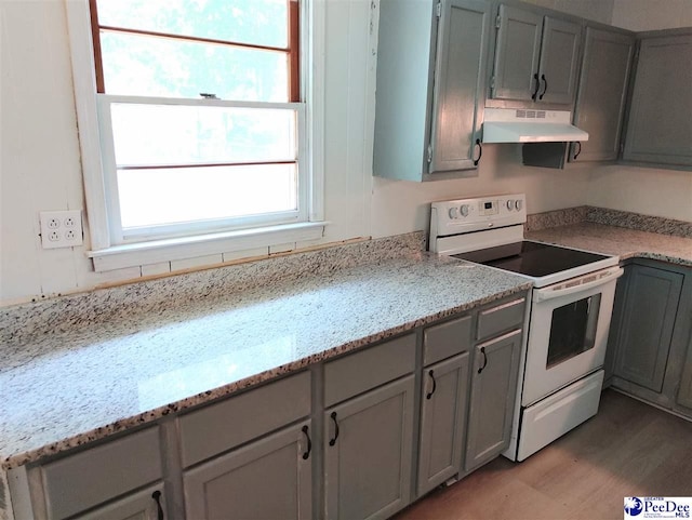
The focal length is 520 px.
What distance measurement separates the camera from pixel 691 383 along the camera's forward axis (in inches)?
112

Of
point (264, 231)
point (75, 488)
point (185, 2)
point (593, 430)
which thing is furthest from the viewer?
point (593, 430)

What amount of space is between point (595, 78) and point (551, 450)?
2.01m

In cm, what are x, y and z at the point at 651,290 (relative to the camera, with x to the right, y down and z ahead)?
(171, 17, 291)

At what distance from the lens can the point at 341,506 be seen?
71.3 inches

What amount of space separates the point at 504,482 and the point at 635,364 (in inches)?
49.1

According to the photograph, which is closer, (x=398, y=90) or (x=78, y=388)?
(x=78, y=388)

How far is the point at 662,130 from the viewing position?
9.98 feet

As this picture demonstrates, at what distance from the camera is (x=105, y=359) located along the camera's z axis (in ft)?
4.84

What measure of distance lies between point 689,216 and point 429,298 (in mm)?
2209

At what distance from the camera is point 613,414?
9.68ft

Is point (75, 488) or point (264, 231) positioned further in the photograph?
point (264, 231)

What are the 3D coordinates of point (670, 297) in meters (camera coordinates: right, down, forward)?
(1.78, 0.21, 2.83)

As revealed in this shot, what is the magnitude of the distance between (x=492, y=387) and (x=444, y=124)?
116 cm

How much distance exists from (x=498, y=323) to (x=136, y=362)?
1433 millimetres

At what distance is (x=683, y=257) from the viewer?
273 cm

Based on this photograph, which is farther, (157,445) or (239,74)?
(239,74)

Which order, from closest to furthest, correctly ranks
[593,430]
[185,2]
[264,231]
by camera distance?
[185,2], [264,231], [593,430]

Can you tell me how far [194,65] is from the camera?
184cm

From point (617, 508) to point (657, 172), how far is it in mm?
2133

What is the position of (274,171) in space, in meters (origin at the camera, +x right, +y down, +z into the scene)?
(-0.30, -0.37, 2.14)

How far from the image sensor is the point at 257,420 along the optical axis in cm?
149

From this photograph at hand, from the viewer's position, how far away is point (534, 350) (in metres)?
2.37
